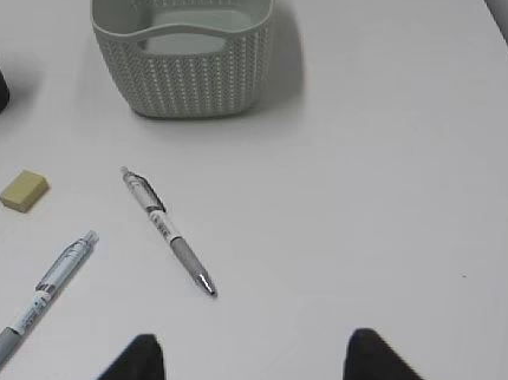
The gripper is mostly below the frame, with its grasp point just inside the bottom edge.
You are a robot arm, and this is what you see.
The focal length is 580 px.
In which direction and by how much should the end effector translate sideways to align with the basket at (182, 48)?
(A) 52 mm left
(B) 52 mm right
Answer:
A
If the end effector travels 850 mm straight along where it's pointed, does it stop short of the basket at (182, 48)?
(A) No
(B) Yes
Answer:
A
